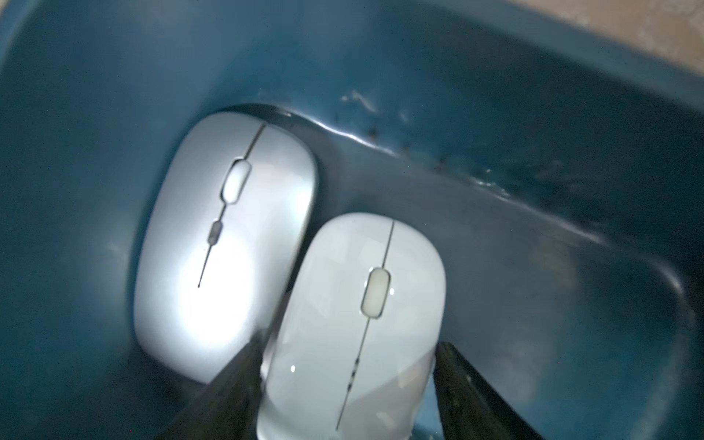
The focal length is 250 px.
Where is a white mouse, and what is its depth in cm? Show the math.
Position in the image: (354, 323)
Endpoints: (281, 321), (436, 347)
Size in pixels = √((436 - 281)² + (347 - 321)²) = 157 px
Actual size ≈ 5.3 cm
Depth = focal length × actual size / size in pixels = 250 × 5.3 / 157 = 8.4 cm
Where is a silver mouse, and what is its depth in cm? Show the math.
Position in the image: (228, 236)
Endpoints: (176, 371), (263, 122)
Size in pixels = √((263 - 176)² + (371 - 122)²) = 264 px
Actual size ≈ 10.0 cm
Depth = focal length × actual size / size in pixels = 250 × 10.0 / 264 = 9.5 cm
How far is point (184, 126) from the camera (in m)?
0.094
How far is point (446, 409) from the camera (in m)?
0.083
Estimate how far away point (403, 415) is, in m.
0.080
